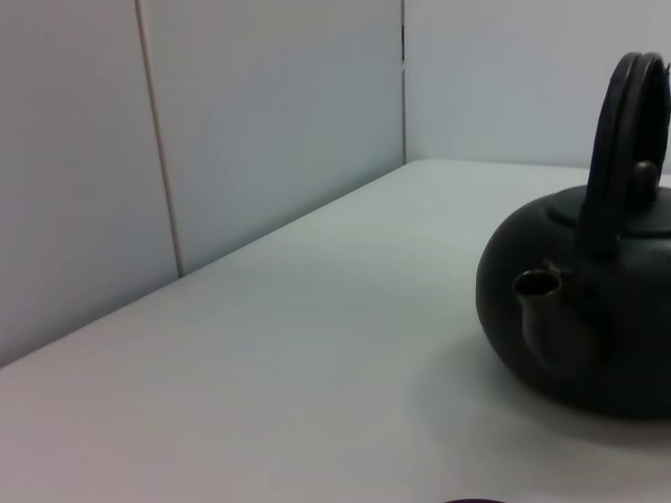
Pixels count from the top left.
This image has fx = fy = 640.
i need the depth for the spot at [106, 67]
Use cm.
about 40.2cm
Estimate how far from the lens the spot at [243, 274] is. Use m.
about 0.482m
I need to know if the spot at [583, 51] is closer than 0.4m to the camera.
nope
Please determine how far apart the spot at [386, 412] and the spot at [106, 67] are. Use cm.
about 27.2cm
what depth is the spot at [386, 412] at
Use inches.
about 12.0in
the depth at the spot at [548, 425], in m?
about 0.287m
